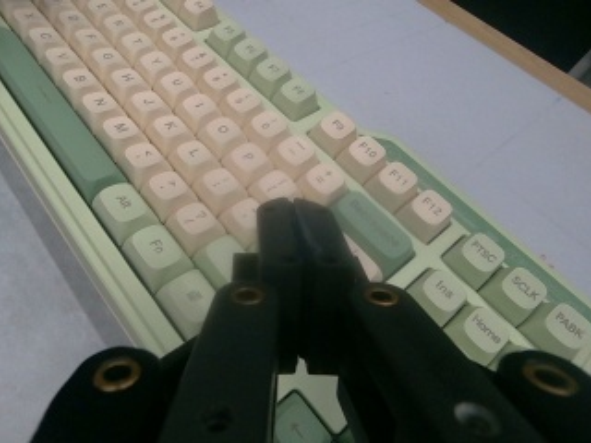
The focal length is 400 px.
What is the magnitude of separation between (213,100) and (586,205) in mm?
243

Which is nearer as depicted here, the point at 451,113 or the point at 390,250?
the point at 390,250

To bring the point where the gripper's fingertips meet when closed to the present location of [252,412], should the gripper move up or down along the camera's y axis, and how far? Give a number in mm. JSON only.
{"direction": "down", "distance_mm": 17}

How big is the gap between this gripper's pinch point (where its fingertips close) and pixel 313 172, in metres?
0.07

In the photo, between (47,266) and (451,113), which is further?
(451,113)

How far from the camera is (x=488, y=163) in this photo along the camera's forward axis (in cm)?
27.3

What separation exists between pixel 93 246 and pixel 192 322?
0.05m

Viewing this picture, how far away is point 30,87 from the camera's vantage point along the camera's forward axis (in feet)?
0.55

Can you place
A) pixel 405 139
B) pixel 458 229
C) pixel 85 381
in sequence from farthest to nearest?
pixel 405 139 > pixel 458 229 > pixel 85 381

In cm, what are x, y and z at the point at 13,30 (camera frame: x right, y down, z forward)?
(-14.6, -9.9, 19.3)

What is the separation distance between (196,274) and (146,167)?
0.05 m

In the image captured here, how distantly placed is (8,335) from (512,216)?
0.26m

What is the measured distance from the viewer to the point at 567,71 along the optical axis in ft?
4.68

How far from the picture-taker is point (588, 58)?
135.6 centimetres

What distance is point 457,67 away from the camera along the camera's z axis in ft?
1.11

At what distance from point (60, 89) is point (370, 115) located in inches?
7.24

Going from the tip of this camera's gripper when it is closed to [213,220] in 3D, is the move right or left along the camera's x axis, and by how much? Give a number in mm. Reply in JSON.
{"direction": "left", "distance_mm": 30}

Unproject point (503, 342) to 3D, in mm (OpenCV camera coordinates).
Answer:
(73, 43, 149)

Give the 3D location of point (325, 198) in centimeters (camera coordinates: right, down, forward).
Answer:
(1.2, -1.0, 17.1)

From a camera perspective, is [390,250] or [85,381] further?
[390,250]

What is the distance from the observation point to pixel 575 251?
24.3 centimetres

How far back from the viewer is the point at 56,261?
15.5 centimetres

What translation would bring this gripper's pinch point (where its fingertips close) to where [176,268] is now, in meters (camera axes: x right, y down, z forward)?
(-0.040, 0.010, 0.026)

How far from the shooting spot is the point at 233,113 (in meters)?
0.19

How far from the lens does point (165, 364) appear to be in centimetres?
6.3

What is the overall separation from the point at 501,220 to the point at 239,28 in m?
0.18

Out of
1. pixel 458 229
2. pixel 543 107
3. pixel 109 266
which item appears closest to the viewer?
pixel 109 266
